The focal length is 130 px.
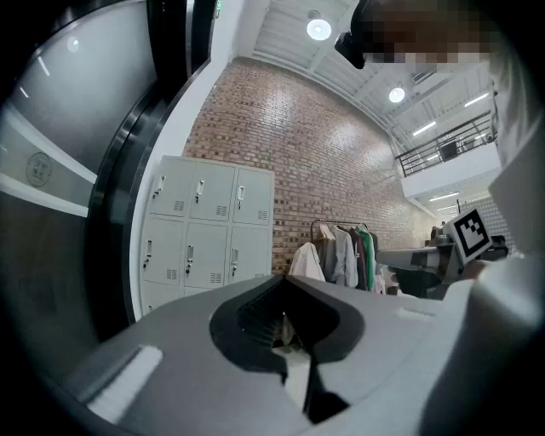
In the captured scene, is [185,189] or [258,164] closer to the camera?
[185,189]

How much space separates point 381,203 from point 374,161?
96.2 centimetres

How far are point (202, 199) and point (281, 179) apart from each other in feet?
2.970

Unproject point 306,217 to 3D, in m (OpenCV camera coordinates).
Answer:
(0.375, 0.047, 1.440)

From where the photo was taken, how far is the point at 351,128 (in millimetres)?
2207

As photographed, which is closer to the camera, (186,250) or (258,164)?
(186,250)

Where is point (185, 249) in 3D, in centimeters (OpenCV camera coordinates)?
(-54.2, 22.0, 68.6)

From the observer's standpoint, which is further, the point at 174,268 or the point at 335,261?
the point at 335,261

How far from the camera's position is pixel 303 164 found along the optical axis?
157.5cm

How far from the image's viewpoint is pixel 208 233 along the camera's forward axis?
756mm

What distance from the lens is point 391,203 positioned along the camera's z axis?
219.0 cm

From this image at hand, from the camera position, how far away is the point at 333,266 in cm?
110.9

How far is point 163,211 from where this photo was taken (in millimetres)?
673

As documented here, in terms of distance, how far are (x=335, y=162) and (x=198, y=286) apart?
2203mm

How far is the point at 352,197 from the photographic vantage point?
1.784m

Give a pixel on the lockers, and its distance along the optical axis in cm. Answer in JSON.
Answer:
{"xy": [209, 231], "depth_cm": 76.2}

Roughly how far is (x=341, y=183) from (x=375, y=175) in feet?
3.801

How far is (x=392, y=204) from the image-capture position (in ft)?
7.216
